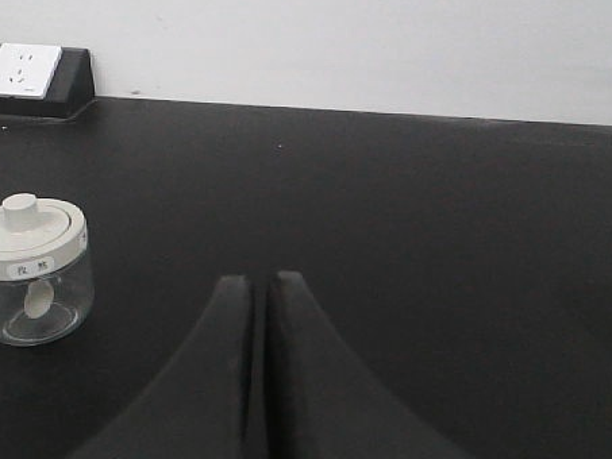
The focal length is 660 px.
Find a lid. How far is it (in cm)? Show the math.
Position in the image: (30, 238)
Edge pixels: (24, 193), (24, 278)
Size in pixels = 278 − 193 = 85 px
Physical size ≈ 5.9 cm
Depth = focal length × physical size / size in pixels = 660 × 5.9 / 85 = 45.8 cm
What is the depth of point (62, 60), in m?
0.88
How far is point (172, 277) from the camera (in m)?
0.54
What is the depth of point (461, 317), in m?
0.49
